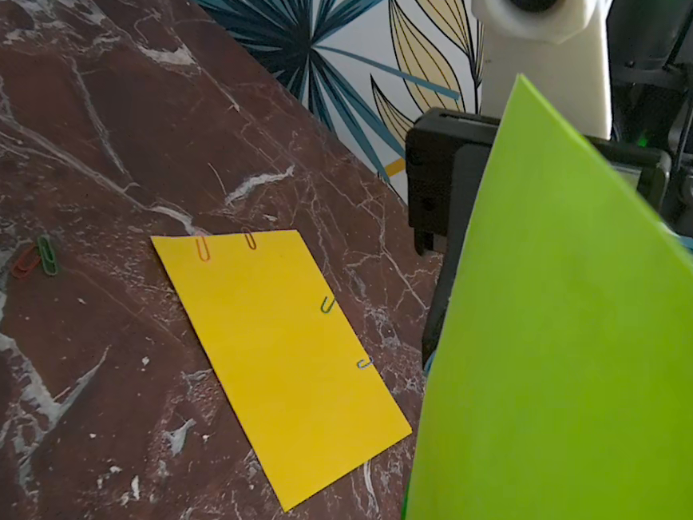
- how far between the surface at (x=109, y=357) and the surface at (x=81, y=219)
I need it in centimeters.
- roughly 10.3cm
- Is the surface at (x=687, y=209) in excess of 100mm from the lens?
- Yes.
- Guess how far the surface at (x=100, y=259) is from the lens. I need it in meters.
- Close to 0.398m.
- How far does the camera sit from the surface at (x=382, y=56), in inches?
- I'd say 27.5in.
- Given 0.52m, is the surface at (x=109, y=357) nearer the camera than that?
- Yes.
